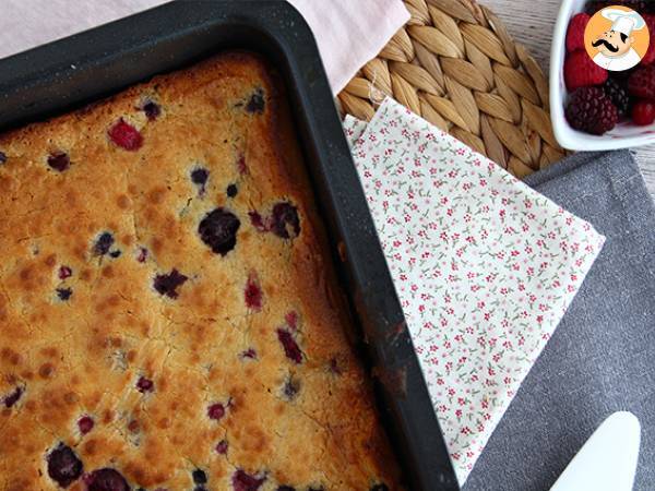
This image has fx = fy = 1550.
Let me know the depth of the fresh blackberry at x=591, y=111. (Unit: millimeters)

690 millimetres.

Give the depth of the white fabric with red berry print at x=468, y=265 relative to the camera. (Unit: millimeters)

681 millimetres.

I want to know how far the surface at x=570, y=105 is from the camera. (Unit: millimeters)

699 millimetres.

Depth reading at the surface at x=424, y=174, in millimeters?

688 millimetres.

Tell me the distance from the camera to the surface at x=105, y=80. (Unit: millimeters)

600 millimetres.

